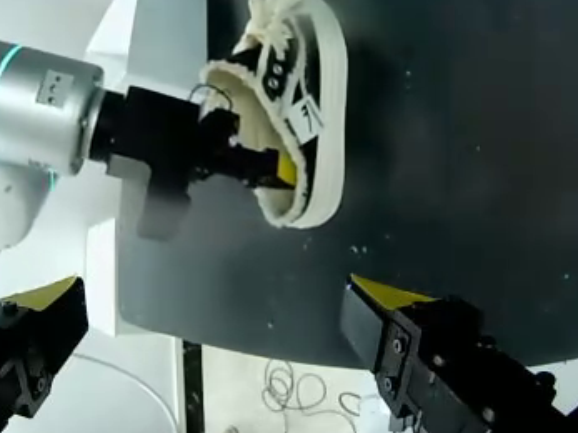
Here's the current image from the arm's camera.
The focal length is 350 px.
The 3D distance between the shoe at (313, 107) and pixel (235, 275) comes to 23.2 centimeters.
The distance between the lens and the shoe at (313, 107) is 30.7 centimeters.
From where the picture was taken, pixel (372, 228) is about 30.7 centimeters away.
In this image, the depth of pixel (175, 77) is roughly 48.1 centimeters.
The camera is separated from pixel (302, 162) by 30.1 centimeters.
Of pixel (235, 275) and pixel (490, 235), nearest the camera position is pixel (490, 235).
